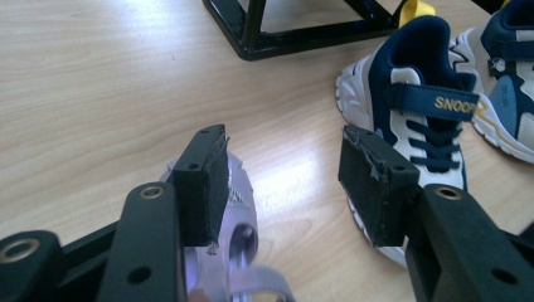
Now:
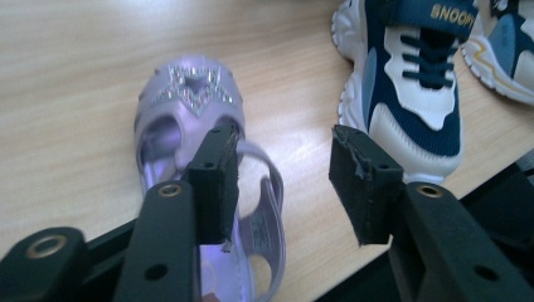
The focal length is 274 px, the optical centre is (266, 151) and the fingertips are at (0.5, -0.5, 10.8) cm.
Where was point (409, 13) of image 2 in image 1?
[414, 103]
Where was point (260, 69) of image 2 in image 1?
[267, 144]
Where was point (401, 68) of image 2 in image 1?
[408, 153]
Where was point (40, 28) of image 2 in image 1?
[57, 117]
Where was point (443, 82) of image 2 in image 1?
[450, 165]
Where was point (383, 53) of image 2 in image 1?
[389, 135]
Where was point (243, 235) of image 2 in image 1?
out of view
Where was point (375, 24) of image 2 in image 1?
[380, 105]
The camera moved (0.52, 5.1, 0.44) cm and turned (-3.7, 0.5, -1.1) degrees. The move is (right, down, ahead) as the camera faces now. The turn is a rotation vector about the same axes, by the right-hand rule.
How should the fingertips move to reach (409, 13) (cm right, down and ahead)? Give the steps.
Same point in image 1: (414, 103)
Lens distortion: small
Without the rotation = (414, 103) rotated by (3.7, -0.5, 1.1) degrees = (414, 88)
Disparity in y = 88 - 13 = 75 px
Pixels from centre = 88 - 151 = -63 px
Depth = (focal length × move down - pixels from centre × move ahead) / disparity = (274 × 5.1 - (-63) × 0.44) / 75 = (1397.4 - (-27.72)) / 75 = 1425.12 / 75 = 19.0 cm
Right of the camera ≈ 10.0 cm
Down from the camera ≈ -9.6 cm
Offset = (right, down, depth) - fingertips = (10.0, -9.6, 19.0) - (0.5, -0.5, 10.8) = (9.5, -9.1, 8.2) cm
Would the fingertips close on that exact spot? no
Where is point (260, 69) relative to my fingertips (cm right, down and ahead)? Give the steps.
Same point in image 1: (267, 144)
Lens distortion: small
Without the rotation = (267, 144) rotated by (3.7, -0.5, 1.1) degrees = (265, 126)
Disparity in y = 126 - 69 = 57 px
Pixels from centre = 126 - 151 = -25 px
Depth = (focal length × move down - pixels from centre × move ahead) / disparity = (274 × 5.1 - (-25) × 0.44) / 57 = (1397.4 - (-11)) / 57 = 1408.4 / 57 = 24.7 cm
Right of the camera = (x - centre x) × depth / focal length = (260 - 266) × 24.7 / 274 = -0.5 cm
Down from the camera = (y - centre y) × depth / focal length = (69 - 151) × 24.7 / 274 = -7.4 cm
Offset = (right, down, depth) - fingertips = (-0.5, -7.4, 24.7) - (0.5, -0.5, 10.8) = (-1.0, -6.9, 13.9) cm
Would the fingertips close on that exact spot? no
